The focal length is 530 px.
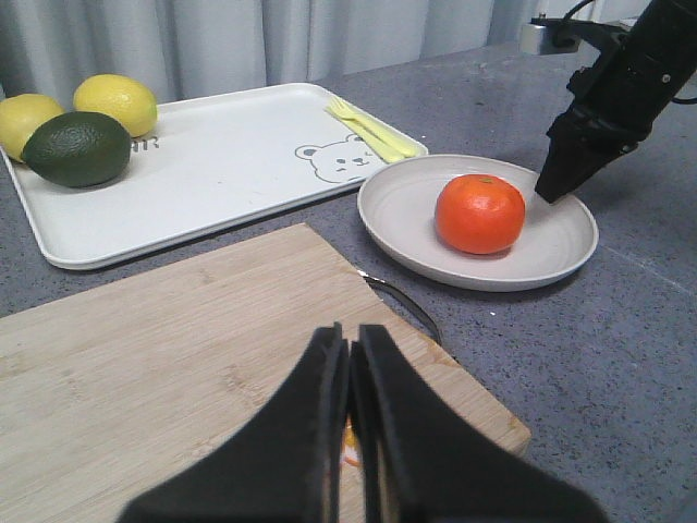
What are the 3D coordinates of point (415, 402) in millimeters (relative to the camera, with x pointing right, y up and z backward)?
(11, -26, -86)

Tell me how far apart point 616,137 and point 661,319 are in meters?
0.143

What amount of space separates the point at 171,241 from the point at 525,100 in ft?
1.802

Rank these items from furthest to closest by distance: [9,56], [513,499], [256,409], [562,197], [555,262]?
1. [9,56]
2. [562,197]
3. [555,262]
4. [256,409]
5. [513,499]

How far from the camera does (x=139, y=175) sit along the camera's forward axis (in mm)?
516

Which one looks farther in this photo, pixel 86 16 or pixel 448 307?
pixel 86 16

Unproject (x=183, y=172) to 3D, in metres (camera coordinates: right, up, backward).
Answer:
(-0.163, 0.064, -0.527)

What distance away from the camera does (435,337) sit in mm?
363

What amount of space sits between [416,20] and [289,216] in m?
0.539

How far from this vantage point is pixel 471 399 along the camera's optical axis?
0.995 feet

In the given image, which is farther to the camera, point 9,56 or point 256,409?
point 9,56

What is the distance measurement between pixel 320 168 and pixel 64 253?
0.812 feet

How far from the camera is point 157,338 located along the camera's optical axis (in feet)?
1.091

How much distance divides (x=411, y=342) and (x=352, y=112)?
1.256 feet

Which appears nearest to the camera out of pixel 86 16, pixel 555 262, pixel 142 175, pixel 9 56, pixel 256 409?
pixel 256 409

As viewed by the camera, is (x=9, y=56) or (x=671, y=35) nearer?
(x=671, y=35)

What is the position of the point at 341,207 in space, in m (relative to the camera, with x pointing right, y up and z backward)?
(-0.007, 0.028, -0.496)

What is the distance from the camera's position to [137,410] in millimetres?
290

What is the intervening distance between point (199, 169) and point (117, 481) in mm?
334

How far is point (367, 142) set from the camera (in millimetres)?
600

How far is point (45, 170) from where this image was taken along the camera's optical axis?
1.506 ft

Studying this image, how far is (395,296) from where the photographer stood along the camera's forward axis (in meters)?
0.393

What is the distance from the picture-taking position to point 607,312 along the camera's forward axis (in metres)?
0.395
